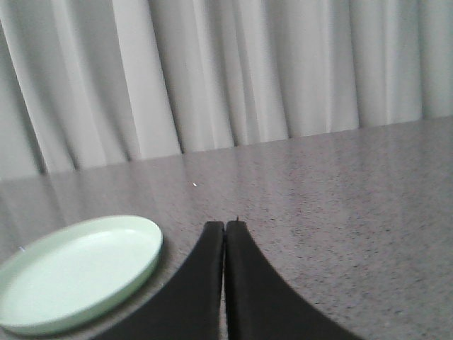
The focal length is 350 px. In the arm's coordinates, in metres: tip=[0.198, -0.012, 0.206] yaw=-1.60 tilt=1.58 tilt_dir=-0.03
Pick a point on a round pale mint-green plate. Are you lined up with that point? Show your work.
Round pale mint-green plate: pixel (78, 272)
Spot straight below the gripper: below the image
Error right in the image ≈ -0.183 m
Error up in the image ≈ 0.213 m
Image right, in the arm's axes = (cos(yaw), sin(yaw)) = (cos(-1.60), sin(-1.60)) = (-0.029, -1.000)
Image up, in the arm's axes = (-sin(yaw), cos(yaw)) = (1.000, -0.029)
Move = error right × image right + error up × image up = -0.183 × (-0.029, -1.000) + 0.213 × (1.000, -0.029) = (0.218, 0.177) m
New position = tip + move = (0.198, -0.012) + (0.218, 0.177) = (0.416, 0.165) m
Length of the move = √(0.218² + 0.177²) = 0.281 m
Lined up (within 0.02 m)? 0.281 ≥ 0.02, so no
